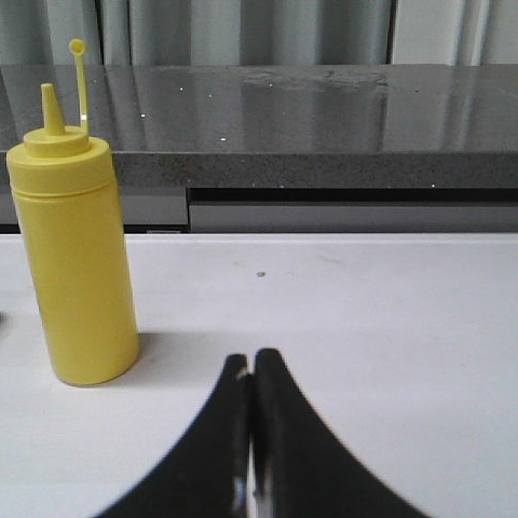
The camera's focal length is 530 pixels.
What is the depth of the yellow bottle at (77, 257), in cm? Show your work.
Actual size: about 19.7 cm
Edges: (44, 83), (102, 383)
Size in pixels = sqrt((102 - 44)^2 + (383 - 83)^2) = 306 px
Depth = focal length * actual size / size in pixels = 530 * 19.7 / 306 = 34.1 cm
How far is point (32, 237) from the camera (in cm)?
31.6
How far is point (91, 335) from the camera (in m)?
0.348
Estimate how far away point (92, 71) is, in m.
0.976
